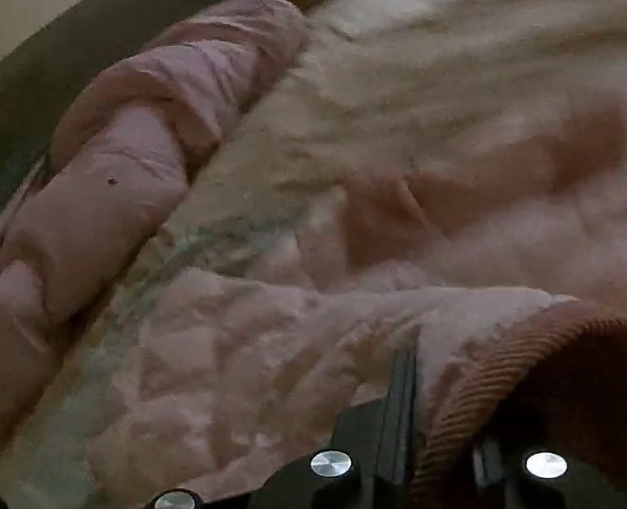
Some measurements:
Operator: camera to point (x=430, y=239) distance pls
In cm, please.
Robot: Looks like 32.3 cm.
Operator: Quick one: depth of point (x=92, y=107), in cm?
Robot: About 91.7 cm.
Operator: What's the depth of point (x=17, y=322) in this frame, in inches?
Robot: The camera is 28.3 in from point (x=17, y=322).
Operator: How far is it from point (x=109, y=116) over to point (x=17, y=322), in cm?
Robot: I get 42.4 cm.
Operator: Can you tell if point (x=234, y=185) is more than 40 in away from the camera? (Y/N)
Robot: N
